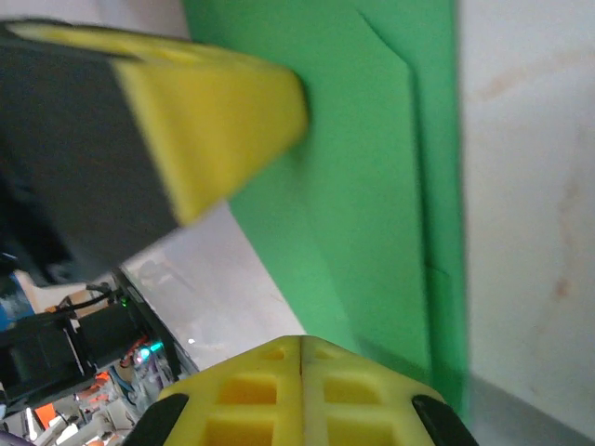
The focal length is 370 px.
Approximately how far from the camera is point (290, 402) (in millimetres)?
61

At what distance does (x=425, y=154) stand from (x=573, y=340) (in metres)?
0.041

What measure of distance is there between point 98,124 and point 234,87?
0.089ft

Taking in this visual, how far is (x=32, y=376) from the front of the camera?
33.9 centimetres

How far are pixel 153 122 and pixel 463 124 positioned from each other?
5.6cm

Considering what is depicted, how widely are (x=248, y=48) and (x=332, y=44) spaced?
3.3 cm

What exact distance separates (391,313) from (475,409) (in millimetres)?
28

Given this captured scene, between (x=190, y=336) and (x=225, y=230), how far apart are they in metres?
0.166

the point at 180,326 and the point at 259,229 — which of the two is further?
the point at 180,326

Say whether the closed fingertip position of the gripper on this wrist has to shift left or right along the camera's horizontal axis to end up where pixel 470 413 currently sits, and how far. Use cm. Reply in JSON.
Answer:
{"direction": "right", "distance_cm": 4.0}

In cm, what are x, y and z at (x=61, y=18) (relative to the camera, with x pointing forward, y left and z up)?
(26.7, 17.3, 15.2)

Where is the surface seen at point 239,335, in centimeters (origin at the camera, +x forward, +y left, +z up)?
(19.6, 3.0, -6.1)

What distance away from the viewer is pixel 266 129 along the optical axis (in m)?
0.081

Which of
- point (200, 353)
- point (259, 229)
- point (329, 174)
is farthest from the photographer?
point (200, 353)

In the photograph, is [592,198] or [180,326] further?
[180,326]

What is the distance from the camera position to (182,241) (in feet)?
0.714

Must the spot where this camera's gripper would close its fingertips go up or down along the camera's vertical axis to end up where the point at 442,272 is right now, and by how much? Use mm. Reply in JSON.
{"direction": "up", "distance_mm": 23}

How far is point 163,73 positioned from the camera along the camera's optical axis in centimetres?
6.6

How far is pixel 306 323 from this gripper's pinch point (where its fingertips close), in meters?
0.038

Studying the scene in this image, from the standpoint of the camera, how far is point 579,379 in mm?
62

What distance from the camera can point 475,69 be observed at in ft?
0.191

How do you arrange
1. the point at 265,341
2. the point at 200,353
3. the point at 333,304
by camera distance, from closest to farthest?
1. the point at 333,304
2. the point at 265,341
3. the point at 200,353

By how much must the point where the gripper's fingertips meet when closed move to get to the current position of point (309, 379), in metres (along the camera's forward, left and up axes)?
(-0.025, -0.001, 0.004)

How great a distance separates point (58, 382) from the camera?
353 millimetres

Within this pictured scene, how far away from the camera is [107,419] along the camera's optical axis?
3.938 feet

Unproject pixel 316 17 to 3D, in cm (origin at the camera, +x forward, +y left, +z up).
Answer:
(7.8, -0.5, 4.5)
